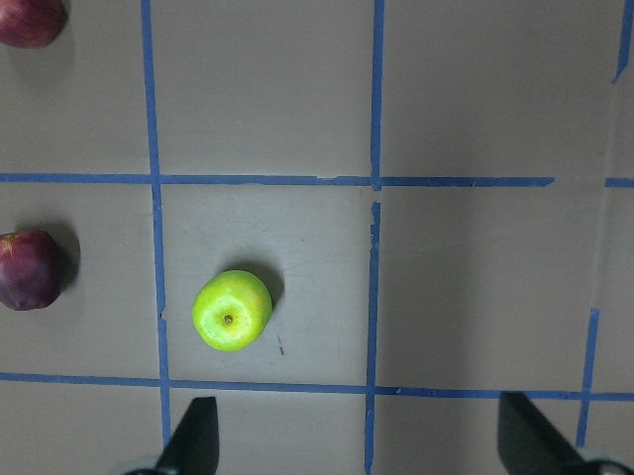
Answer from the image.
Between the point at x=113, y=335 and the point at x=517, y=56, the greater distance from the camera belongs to the point at x=113, y=335.
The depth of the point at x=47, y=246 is forty-eight centimetres.
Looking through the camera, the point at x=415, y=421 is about fifty-three centimetres away.
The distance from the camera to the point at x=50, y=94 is forty-nine centimetres.
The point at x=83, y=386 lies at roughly fifty-five centimetres from the camera.
